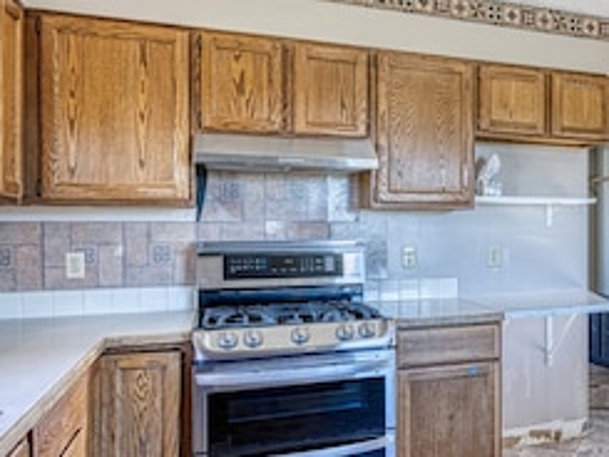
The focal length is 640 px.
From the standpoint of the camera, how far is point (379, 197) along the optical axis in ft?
9.92

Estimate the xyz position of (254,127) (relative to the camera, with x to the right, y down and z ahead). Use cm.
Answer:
(-17, -44, 295)

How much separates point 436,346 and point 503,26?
1.76 metres

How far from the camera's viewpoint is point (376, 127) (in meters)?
3.03

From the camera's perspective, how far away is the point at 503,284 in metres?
3.45

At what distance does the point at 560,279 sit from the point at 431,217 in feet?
2.97

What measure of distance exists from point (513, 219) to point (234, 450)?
1926mm

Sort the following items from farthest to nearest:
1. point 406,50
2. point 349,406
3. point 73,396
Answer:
point 406,50, point 349,406, point 73,396

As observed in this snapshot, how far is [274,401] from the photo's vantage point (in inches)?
98.9

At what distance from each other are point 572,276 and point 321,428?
1855 millimetres

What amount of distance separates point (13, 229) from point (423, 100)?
186 centimetres

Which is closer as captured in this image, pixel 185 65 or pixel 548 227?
pixel 185 65

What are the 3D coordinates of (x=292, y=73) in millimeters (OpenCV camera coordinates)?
(-18, -697, 2980)

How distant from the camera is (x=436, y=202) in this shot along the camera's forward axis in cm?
308

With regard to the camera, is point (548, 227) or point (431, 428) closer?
point (431, 428)

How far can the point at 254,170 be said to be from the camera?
10.3ft

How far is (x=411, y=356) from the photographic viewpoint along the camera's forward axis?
270cm

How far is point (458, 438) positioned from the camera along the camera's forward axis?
9.02 ft

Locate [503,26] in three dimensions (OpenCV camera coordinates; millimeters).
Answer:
(1071, -1088, 3258)

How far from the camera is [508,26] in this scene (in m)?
3.26

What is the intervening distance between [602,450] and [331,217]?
2.00 m

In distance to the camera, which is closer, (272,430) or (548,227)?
(272,430)

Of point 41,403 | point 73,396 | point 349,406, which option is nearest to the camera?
point 41,403
